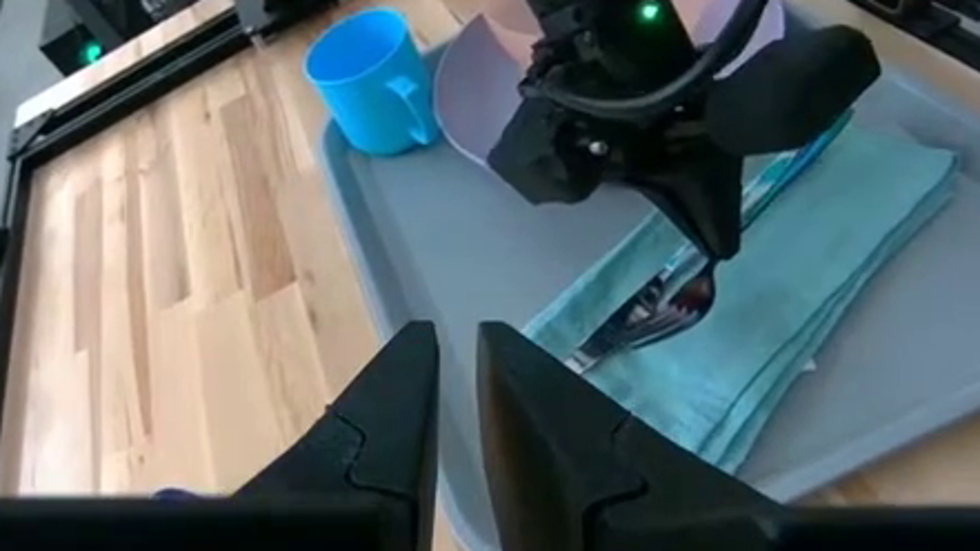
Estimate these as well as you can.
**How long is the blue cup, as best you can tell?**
0.118 m

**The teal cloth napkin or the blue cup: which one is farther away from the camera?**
The blue cup

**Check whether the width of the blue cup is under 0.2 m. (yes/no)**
Yes

